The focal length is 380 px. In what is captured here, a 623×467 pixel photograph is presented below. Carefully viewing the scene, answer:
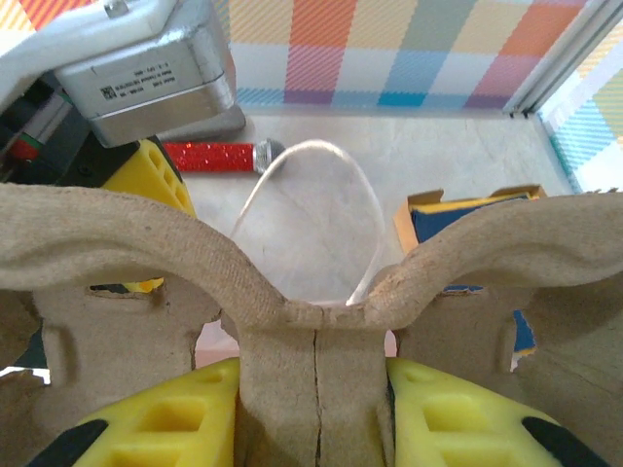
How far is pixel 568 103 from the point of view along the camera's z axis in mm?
651

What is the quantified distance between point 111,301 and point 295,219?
0.445 meters

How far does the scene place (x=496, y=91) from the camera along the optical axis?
71.5 centimetres

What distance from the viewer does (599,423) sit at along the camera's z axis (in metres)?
0.103

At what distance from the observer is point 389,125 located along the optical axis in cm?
63.0

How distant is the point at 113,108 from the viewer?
0.337ft

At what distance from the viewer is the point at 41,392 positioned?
0.094 m

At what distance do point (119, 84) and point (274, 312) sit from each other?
0.247 feet

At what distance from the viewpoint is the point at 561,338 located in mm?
106

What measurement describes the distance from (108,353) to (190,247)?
48 mm

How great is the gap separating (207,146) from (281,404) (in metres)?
0.489

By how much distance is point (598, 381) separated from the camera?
103 millimetres

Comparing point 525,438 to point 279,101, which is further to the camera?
point 279,101

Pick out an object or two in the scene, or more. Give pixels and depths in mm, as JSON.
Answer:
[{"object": "brown pulp cup carrier", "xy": [277, 338], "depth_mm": 71}]

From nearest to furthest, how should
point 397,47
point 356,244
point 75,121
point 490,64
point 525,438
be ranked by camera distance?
point 525,438
point 75,121
point 356,244
point 397,47
point 490,64

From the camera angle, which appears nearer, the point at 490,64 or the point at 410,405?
the point at 410,405

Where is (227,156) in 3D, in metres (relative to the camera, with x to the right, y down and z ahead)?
(-0.109, -0.107, 0.522)

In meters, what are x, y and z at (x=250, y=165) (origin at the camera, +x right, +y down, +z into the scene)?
(-0.078, -0.096, 0.531)
